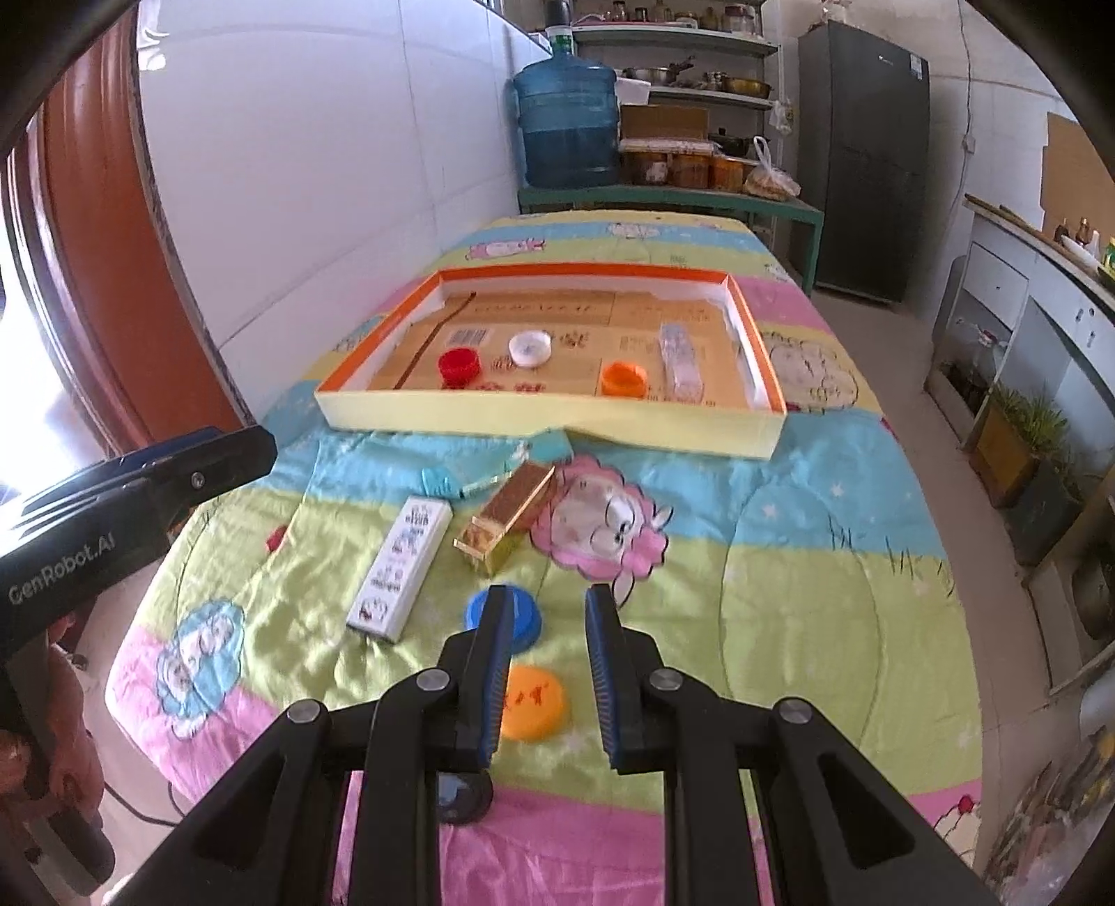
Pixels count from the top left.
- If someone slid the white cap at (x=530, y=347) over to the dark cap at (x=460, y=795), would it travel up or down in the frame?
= down
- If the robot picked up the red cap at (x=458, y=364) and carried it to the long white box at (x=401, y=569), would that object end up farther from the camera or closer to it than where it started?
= closer
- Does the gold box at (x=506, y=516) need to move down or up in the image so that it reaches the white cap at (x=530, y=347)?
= up
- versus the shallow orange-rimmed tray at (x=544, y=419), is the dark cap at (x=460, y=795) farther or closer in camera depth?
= closer
